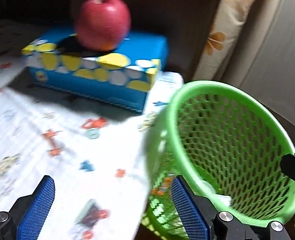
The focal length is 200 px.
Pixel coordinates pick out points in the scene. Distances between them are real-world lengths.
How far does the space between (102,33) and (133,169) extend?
0.186 m

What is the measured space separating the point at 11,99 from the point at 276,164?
51.4 centimetres

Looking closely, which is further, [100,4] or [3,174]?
[100,4]

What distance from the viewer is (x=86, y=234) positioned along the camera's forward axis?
179 millimetres

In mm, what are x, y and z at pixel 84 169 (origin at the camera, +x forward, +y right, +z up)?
(232, -78, -63)

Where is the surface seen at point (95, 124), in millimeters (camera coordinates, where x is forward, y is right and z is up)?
(284, -78, -7)

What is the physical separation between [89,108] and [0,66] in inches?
10.52

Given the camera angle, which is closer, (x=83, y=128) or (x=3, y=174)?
(x=3, y=174)

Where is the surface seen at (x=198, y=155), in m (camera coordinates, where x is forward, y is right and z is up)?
(0.467, 0.127, -0.085)

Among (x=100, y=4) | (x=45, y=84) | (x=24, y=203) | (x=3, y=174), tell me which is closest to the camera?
(x=24, y=203)

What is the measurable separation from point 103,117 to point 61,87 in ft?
0.324

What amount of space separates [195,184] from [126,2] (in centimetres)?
34.6

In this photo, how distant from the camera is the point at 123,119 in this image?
11.98 inches

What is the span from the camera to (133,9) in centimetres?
34.6

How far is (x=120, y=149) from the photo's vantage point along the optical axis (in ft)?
0.867

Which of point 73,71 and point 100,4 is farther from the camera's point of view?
point 73,71

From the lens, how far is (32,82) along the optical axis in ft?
1.076

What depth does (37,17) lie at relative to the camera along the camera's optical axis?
0.545 meters

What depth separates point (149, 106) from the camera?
33.4 centimetres

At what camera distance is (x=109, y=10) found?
0.772ft

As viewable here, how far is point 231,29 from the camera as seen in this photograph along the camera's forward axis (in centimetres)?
57.6

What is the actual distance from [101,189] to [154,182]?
6.7 cm

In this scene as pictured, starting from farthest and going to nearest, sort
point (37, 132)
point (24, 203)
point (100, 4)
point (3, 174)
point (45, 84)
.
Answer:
point (45, 84)
point (37, 132)
point (100, 4)
point (3, 174)
point (24, 203)
